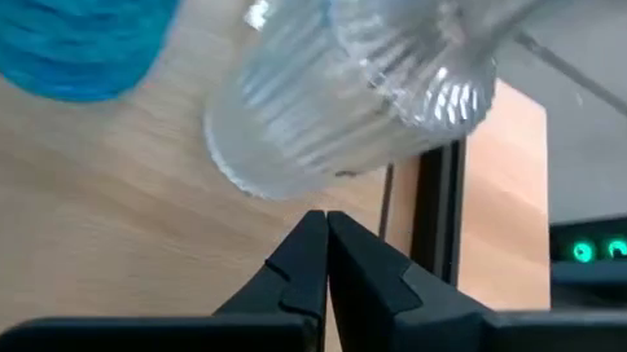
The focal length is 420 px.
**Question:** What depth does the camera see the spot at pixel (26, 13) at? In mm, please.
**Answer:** roughly 95 mm

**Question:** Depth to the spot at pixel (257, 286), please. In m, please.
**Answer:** roughly 0.066 m

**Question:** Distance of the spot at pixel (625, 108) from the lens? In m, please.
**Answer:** roughly 2.403 m

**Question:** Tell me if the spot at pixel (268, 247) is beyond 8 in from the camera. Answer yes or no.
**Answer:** no

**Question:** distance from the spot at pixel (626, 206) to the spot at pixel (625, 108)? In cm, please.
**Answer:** roughly 63.2 cm

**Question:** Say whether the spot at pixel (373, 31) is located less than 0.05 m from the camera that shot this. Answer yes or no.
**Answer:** no

